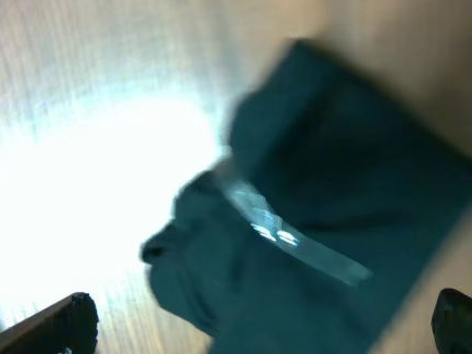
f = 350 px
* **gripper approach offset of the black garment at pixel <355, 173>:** 10 cm
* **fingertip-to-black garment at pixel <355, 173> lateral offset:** Right 5 cm
